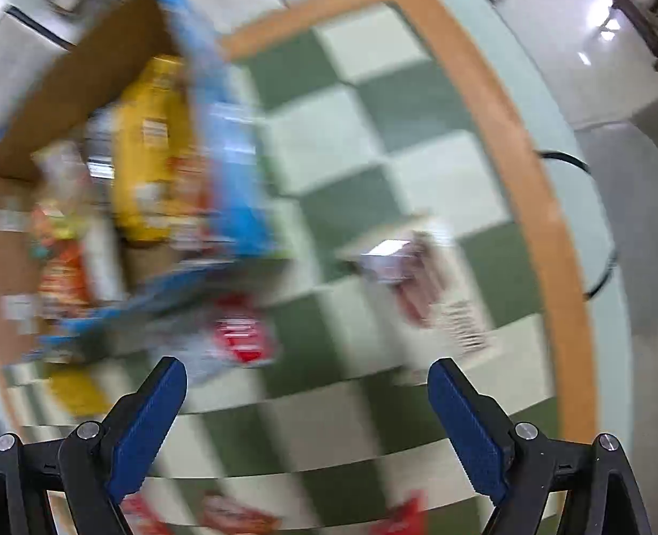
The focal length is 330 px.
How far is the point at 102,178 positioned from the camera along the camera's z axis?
0.248 metres

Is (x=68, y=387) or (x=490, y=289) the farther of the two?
(x=68, y=387)

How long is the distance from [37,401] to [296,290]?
0.493 m

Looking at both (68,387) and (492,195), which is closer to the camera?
(492,195)

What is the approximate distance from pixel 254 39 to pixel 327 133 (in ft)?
0.451

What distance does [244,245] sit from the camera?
0.541 ft

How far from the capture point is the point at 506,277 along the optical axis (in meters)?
0.226

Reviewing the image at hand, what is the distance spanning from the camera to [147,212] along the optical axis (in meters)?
0.242

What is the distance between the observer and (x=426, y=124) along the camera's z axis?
237mm

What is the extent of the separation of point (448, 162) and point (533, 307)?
13.0cm

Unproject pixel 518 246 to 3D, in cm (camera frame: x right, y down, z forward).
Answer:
(14.6, -1.6, 22.4)

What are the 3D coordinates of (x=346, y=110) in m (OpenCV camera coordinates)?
(0.016, -0.128, 0.250)

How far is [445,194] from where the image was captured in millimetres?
235

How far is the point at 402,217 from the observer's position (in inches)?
9.51

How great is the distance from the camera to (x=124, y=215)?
242 millimetres

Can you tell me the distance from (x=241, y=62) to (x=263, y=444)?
0.359m
